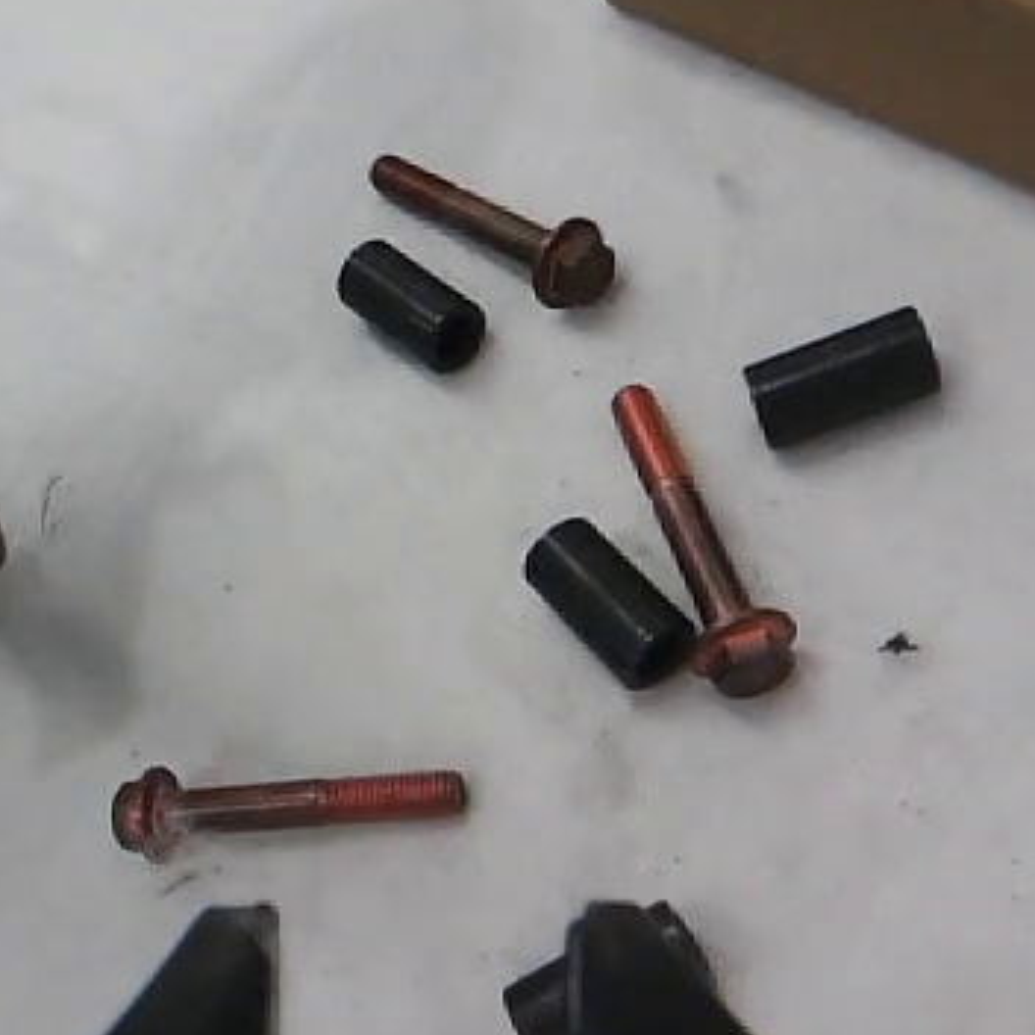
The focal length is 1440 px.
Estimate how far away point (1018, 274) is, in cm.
29.3
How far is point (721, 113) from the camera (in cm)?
33.4
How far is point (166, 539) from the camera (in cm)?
34.4
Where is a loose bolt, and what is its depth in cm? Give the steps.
Location: (295, 807)
Endpoints: (113, 814), (466, 814)
Span in pixels = 466 - 113 = 353 px
Physical span ≈ 7.4 cm
Distance from the camera = focal length · physical span / span in pixels = 1440 · 7.4 / 353 = 30.2 cm
